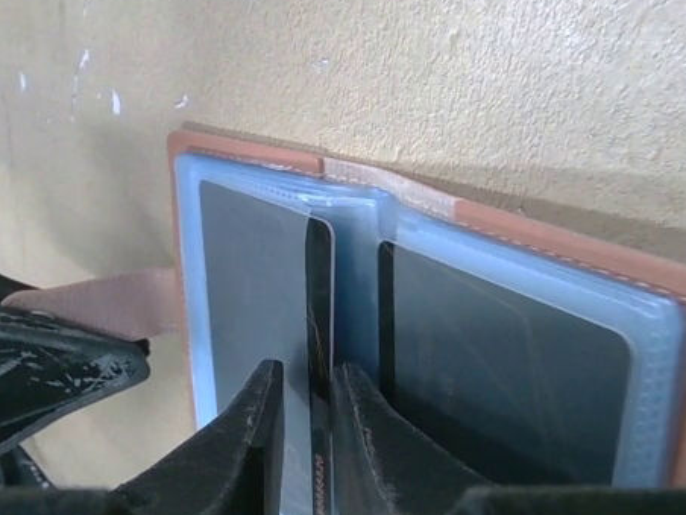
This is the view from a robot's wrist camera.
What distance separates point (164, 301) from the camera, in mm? 199 millimetres.
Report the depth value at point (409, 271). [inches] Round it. 5 inches.
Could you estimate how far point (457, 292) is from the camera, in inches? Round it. 5 inches.
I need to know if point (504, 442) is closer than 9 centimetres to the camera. No.
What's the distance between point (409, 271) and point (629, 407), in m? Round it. 0.05 metres.
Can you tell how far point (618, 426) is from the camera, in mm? 101 millimetres.
